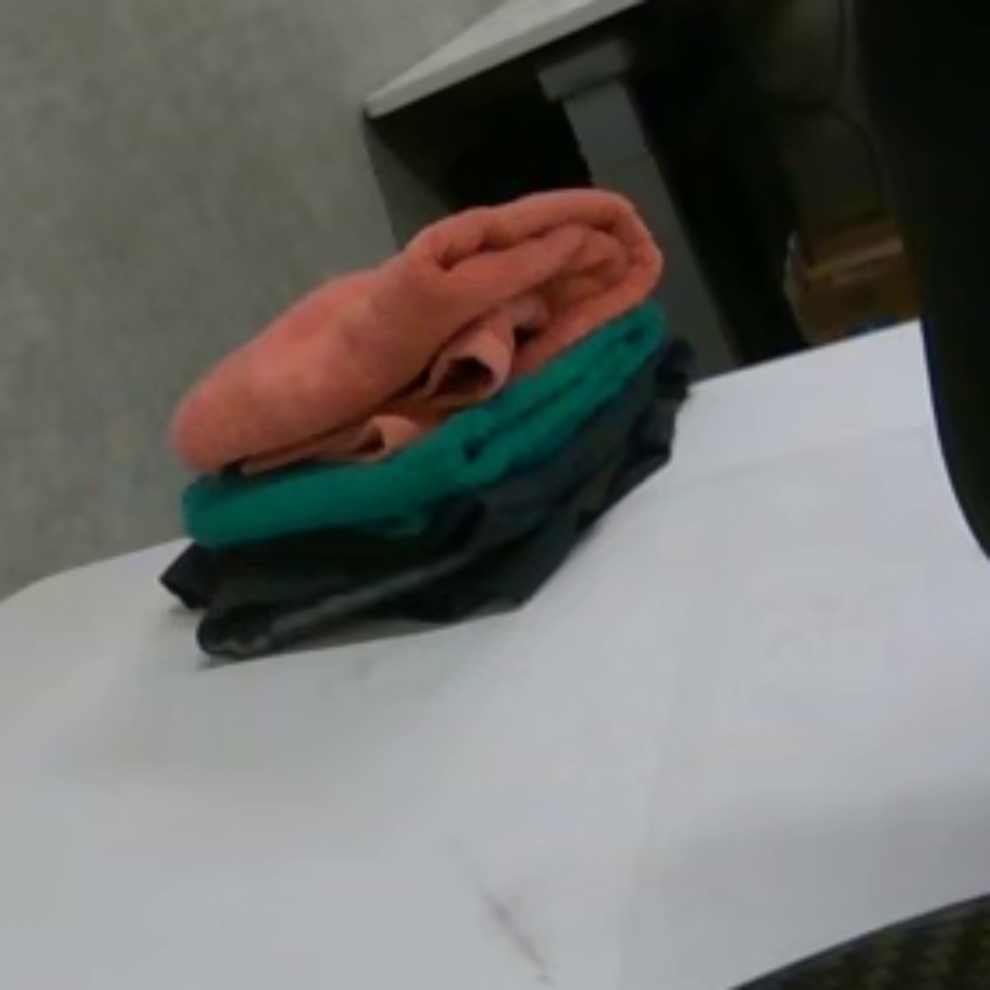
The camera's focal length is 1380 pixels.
What is the longest measurement of the towel located at (404, 341)? Answer in centimetres. Number only.
25.1

What would you say the width of the towel located at (404, 341) is? Answer in centimetres. Number only.
7.2

depth of the towel located at (404, 341)
Answer in centimetres. Number only.
59.7

